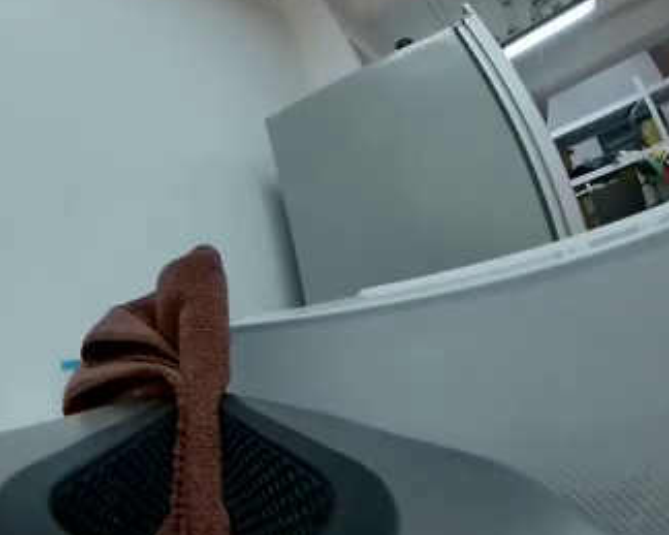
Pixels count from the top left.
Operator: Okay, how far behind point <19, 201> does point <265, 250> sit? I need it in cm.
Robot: 49.4 cm
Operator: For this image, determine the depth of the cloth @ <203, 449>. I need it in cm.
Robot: 9.3 cm
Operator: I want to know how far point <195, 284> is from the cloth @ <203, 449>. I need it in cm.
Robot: 5.9 cm
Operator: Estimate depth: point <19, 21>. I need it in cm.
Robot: 32.8 cm
